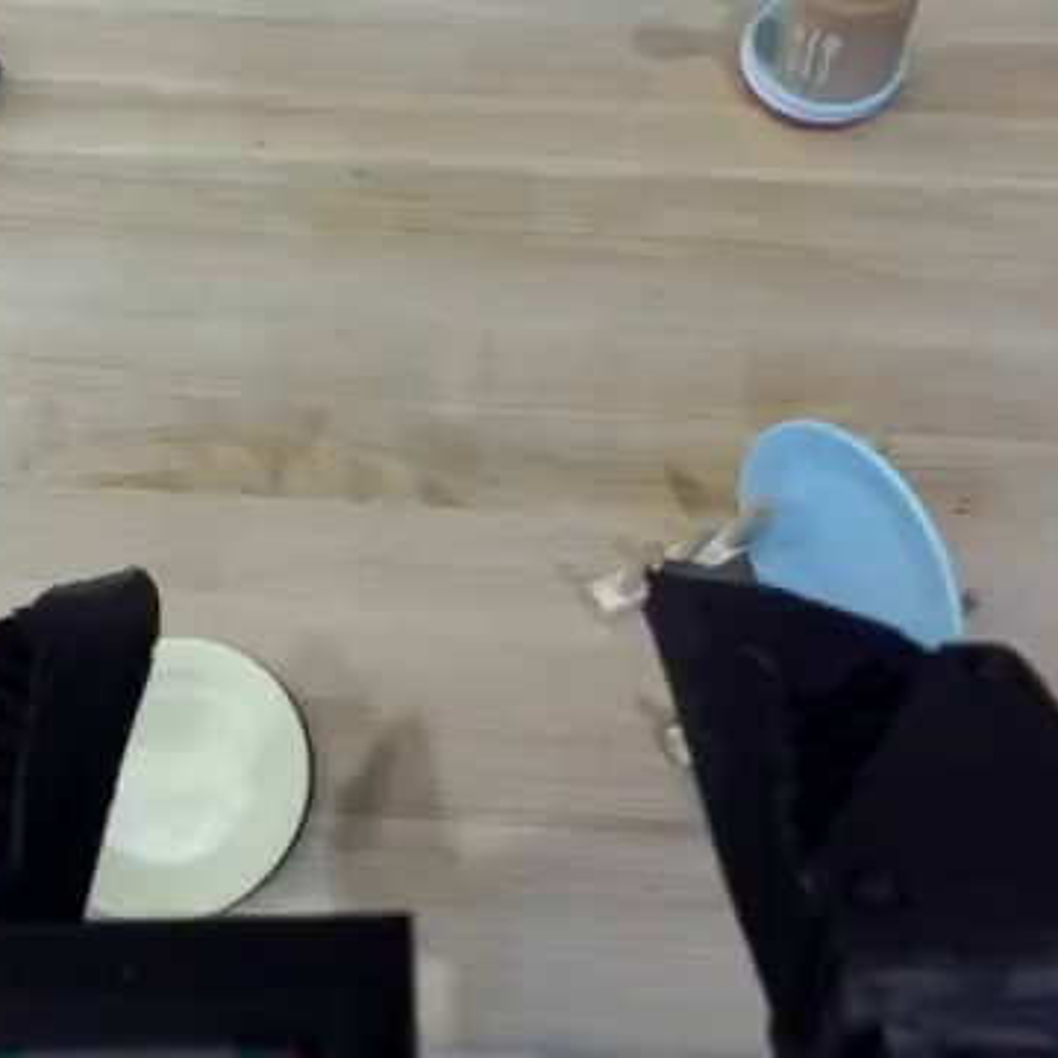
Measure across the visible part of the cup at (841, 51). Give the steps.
True size ≈ 5.7 cm
Edges: (777, 51), (903, 51)
Size in pixels = 903 - 777 = 126 px
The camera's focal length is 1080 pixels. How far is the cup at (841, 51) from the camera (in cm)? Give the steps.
Depth = focal length × true size / size in pixels = 1080 × 5.7 / 126 = 48.9 cm
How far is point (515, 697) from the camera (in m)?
0.46
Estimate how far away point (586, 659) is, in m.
0.46
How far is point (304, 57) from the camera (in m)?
0.57
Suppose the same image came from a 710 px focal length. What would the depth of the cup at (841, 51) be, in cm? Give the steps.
Depth = focal length × true size / size in pixels = 710 × 5.7 / 126 = 32.1 cm
